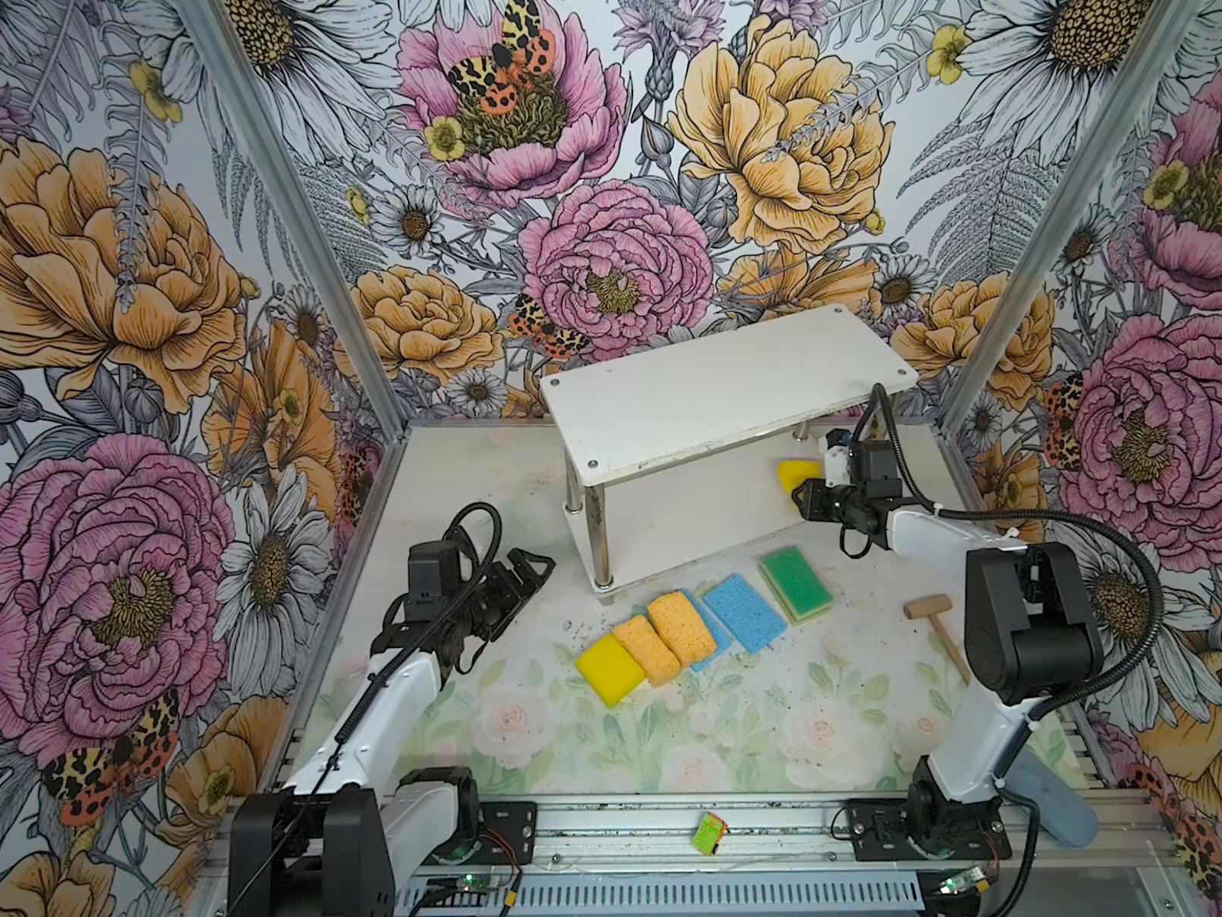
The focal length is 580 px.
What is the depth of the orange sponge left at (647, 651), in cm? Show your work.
Real span ≈ 11.5 cm
Edge pixels: (625, 620), (669, 682)
Apparent span = sqrt((669 - 625)^2 + (682 - 620)^2) = 76 px
Depth = focal length * real span / apparent span = 580 * 11.5 / 76 = 87.8 cm
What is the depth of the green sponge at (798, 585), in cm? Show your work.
Real span ≈ 12.4 cm
Edge pixels: (778, 552), (817, 618)
Apparent span = sqrt((817 - 778)^2 + (618 - 552)^2) = 77 px
Depth = focal length * real span / apparent span = 580 * 12.4 / 77 = 93.4 cm
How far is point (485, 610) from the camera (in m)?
0.74
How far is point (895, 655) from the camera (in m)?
0.93
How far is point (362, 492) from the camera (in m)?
1.16
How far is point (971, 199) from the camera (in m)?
0.94
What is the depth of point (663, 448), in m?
0.72
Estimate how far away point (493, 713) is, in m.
0.86
